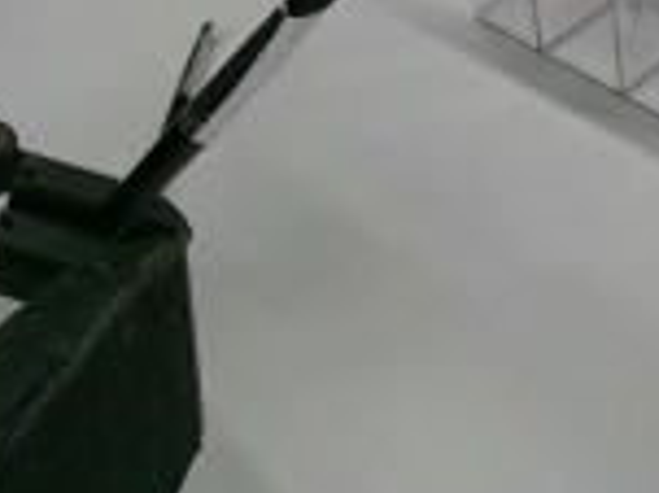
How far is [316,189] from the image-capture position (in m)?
0.338

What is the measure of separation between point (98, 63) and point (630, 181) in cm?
24.3

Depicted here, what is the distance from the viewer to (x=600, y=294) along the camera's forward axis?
0.897ft

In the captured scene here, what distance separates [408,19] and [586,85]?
90mm

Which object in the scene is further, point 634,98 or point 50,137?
point 50,137

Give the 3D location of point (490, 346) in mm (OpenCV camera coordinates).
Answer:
(47, 29, 273)

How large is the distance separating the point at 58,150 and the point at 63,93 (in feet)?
0.124

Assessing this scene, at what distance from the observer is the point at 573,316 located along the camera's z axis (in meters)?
0.271

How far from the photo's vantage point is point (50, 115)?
16.28 inches

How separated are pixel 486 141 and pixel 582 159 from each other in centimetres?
3.6

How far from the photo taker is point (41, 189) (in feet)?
0.737

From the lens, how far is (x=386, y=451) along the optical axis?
26.0 cm

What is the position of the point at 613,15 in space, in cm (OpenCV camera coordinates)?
(9.3, -7.6, 29.8)

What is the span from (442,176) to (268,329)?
79mm

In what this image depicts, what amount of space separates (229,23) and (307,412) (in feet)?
0.693

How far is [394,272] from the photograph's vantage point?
0.302 metres

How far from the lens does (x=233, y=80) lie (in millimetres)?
163

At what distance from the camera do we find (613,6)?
0.971ft

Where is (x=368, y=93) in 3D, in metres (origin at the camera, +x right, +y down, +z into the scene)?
(0.016, -0.059, 0.366)
